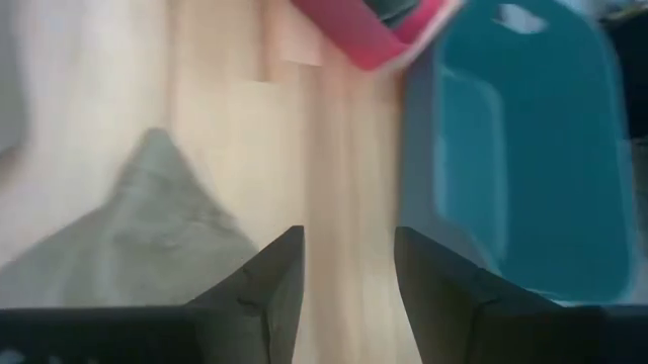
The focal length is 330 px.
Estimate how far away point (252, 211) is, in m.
0.279
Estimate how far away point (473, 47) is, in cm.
36.9
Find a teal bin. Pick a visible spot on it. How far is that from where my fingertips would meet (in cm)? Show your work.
Where the fingertips would meet: pixel (353, 240), depth ≈ 10.9 cm
Teal bin: pixel (516, 151), depth ≈ 39.3 cm
Forward = object depth - fingertip depth = 39.3 - 10.9 = 28.4 cm
Right of the fingertips ≈ 22.4 cm
Down from the fingertips ≈ -5.8 cm
Total distance = √(forward² + right² + down²) = √(28.4² + 22.4² + (-5.8)²) = 36.6 cm
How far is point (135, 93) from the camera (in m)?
0.259
